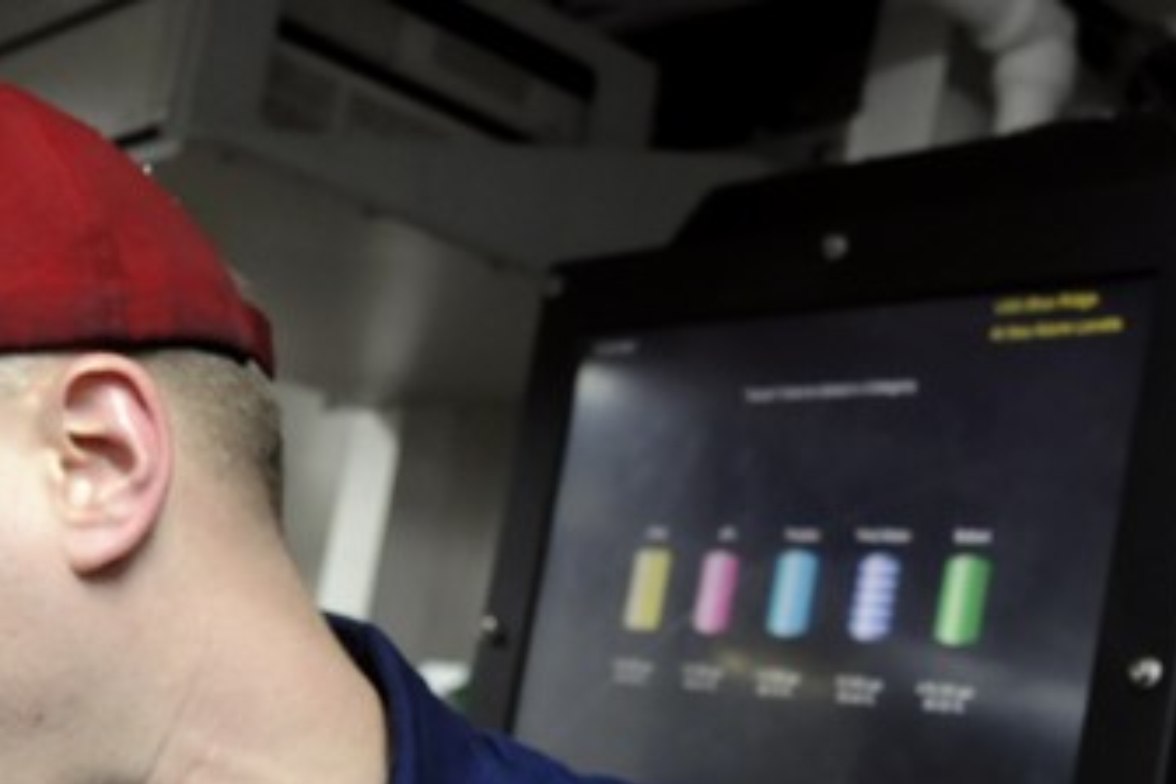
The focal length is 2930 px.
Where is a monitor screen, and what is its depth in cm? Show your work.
Pixel: (852, 568)
Endpoints: (516, 708), (1125, 463)
Size in the image = sqrt((1125 - 516)^2 + (708 - 463)^2) = 656 px
Real size ≈ 27.1 cm
Depth = focal length * real size / size in the image = 2930 * 27.1 / 656 = 121.0 cm
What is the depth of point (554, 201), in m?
1.450
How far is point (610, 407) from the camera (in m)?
1.353
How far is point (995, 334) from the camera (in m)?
1.181
